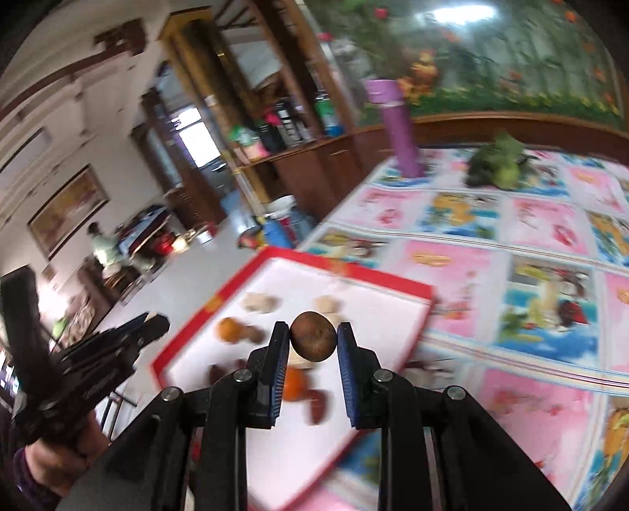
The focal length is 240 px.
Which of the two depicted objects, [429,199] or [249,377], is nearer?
[249,377]

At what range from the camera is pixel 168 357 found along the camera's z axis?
0.904 feet

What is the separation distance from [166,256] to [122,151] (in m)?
2.442

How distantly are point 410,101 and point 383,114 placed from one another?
0.903m

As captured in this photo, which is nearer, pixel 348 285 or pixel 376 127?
pixel 348 285

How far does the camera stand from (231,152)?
1922mm

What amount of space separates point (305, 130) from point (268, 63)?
421.7cm

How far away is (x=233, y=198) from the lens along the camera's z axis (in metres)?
4.151

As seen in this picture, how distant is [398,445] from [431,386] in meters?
0.151

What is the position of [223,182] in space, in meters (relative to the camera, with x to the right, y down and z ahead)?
(-1.738, -1.413, 4.308)

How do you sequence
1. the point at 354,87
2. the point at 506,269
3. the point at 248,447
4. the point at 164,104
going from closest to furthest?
the point at 248,447, the point at 506,269, the point at 354,87, the point at 164,104

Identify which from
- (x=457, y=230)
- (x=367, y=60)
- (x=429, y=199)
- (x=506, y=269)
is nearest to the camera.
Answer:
(x=506, y=269)

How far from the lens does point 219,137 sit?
76.12 inches

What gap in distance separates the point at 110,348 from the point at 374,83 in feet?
1.778

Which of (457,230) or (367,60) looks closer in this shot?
(457,230)

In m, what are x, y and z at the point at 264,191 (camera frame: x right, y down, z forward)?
(-0.440, -0.573, 2.099)

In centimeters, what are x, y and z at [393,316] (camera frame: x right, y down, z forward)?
(8.0, 6.0, 23.2)

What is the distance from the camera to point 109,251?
8.455 feet

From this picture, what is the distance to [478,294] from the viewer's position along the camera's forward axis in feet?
0.685

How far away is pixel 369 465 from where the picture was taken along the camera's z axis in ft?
0.422

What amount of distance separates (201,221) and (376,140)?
10.759 feet

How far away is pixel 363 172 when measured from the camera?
1490 mm

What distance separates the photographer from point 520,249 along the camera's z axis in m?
0.218
